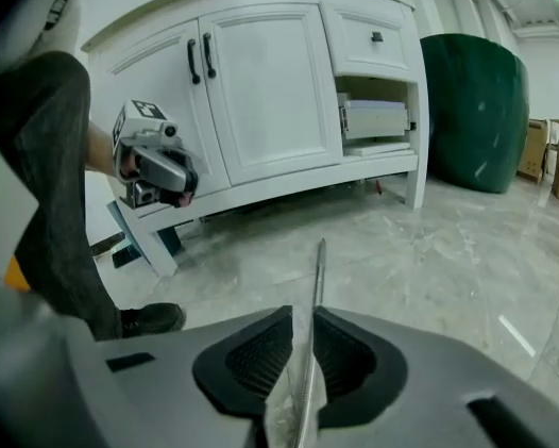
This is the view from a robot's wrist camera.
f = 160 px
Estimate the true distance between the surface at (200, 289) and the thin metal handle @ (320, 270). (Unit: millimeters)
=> About 316 millimeters, straight-line.
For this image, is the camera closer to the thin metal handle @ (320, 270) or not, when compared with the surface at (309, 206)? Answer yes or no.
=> yes
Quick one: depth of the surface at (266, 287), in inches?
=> Depth: 14.0 inches.
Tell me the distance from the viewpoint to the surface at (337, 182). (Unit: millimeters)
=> Somewhere near 417 millimeters.
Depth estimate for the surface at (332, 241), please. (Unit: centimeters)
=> About 44.8 centimeters.
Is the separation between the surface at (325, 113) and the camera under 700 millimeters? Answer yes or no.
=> yes
